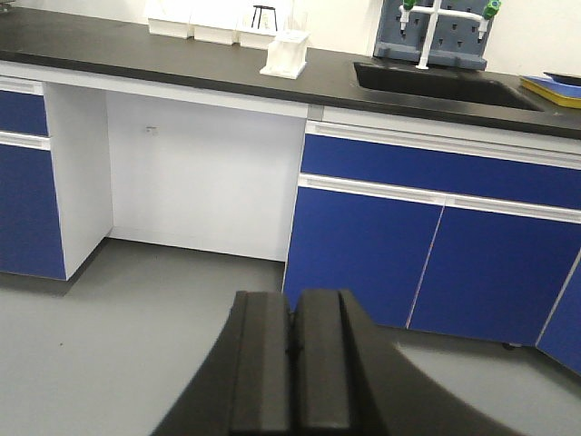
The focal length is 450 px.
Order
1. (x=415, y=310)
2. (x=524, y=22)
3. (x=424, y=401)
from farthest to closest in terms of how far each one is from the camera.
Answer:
(x=524, y=22) → (x=415, y=310) → (x=424, y=401)

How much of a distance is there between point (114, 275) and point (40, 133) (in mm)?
577

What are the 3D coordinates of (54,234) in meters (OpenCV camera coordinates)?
(-0.693, 0.096, 1.329)

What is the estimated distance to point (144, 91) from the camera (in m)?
1.107

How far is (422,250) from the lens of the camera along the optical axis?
1252 millimetres

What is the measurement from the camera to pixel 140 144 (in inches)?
61.71

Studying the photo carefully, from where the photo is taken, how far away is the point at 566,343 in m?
1.266

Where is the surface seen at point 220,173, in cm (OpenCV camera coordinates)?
(-25.0, -10.4, 159.1)

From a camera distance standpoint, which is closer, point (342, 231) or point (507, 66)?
point (342, 231)

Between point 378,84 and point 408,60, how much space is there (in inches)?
6.57

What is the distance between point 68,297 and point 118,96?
67.1 cm

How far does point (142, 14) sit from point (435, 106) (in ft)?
4.013

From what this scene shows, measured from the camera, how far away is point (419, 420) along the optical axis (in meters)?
0.066

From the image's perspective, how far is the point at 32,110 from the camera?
3.827ft

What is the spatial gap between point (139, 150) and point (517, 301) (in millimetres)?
1296

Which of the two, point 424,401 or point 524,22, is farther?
point 524,22

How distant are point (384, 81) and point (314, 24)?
374 mm

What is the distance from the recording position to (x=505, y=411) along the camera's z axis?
1.211 metres

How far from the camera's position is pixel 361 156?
3.774 feet

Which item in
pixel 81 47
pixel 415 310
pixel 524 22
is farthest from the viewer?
pixel 524 22

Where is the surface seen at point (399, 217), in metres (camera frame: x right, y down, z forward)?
(0.295, 0.042, 1.215)

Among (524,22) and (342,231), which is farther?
(524,22)

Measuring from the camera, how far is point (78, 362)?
1219 mm
